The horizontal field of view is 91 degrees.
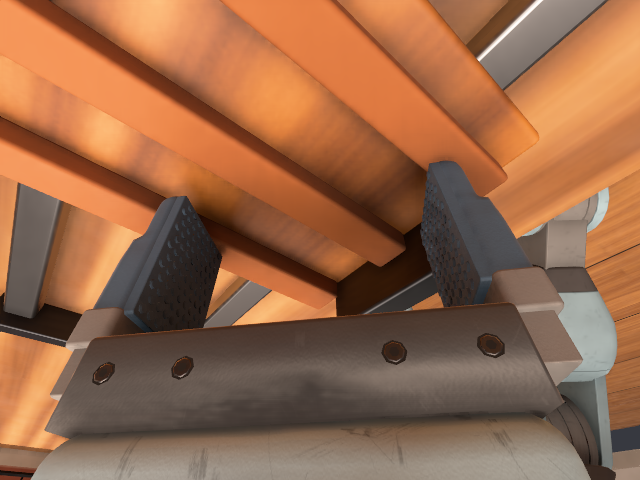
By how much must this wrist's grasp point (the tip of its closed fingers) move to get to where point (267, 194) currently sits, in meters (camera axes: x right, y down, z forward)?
(-0.017, -0.008, -0.007)

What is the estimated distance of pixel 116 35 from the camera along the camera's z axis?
0.096m

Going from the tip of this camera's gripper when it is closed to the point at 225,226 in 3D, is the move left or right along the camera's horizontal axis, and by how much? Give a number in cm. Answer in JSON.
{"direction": "left", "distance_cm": 4.2}

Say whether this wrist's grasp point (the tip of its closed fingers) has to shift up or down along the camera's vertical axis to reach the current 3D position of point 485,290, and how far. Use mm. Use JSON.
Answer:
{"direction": "down", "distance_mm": 23}

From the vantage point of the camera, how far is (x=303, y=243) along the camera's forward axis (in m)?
0.161

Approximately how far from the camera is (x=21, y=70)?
10.3cm

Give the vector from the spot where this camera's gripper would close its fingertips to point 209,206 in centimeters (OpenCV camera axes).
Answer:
(-4.7, -0.5, 1.3)

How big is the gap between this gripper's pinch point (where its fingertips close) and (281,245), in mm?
38

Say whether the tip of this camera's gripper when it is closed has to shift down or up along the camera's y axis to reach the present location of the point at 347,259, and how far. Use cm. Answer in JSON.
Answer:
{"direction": "down", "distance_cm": 2.0}

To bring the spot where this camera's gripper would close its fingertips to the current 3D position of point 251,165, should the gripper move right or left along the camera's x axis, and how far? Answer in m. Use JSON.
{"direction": "left", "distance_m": 0.021}

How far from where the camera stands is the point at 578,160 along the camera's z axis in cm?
19.0

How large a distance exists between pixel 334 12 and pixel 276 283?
120mm

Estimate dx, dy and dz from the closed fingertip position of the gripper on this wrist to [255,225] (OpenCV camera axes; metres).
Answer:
(-0.028, 0.003, 0.021)

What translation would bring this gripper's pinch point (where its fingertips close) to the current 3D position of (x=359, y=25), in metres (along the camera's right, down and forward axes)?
(0.015, -0.050, -0.043)

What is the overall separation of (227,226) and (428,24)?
11.3 centimetres

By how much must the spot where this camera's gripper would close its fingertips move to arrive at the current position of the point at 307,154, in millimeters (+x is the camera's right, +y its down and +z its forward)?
(-1, -24, -6)

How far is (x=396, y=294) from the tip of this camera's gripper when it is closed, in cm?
5.3

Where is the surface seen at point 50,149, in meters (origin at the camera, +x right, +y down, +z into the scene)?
(-0.101, -0.034, 0.118)

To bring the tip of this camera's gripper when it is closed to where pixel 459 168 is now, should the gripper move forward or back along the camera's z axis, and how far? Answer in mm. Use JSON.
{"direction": "back", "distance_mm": 24}

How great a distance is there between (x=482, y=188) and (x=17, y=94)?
17.0cm
